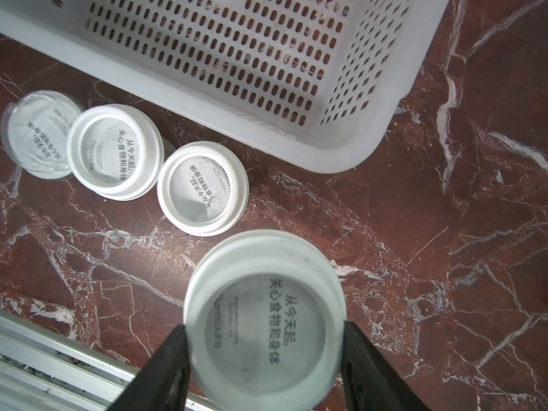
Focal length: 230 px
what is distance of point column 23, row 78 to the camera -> ~9.7 inches
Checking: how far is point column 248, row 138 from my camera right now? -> ~5.8 inches
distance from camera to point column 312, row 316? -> ~3.8 inches
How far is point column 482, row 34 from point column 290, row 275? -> ~12.7 inches
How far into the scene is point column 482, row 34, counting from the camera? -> ~9.5 inches
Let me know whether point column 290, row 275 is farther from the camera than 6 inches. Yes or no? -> no
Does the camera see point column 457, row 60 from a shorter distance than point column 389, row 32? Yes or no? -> no
